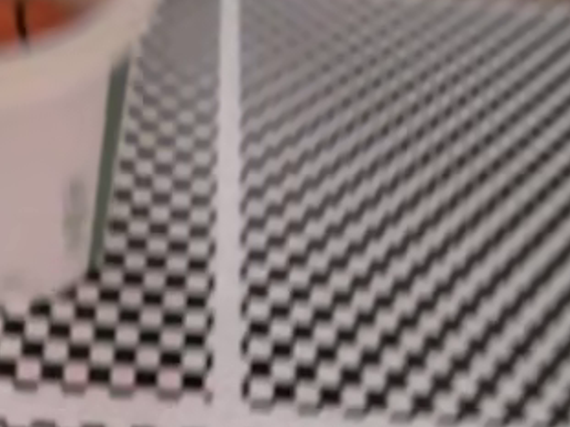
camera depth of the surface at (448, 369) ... 0.189 m.
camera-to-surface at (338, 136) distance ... 0.227 m.
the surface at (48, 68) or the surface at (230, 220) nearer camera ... The surface at (48, 68).
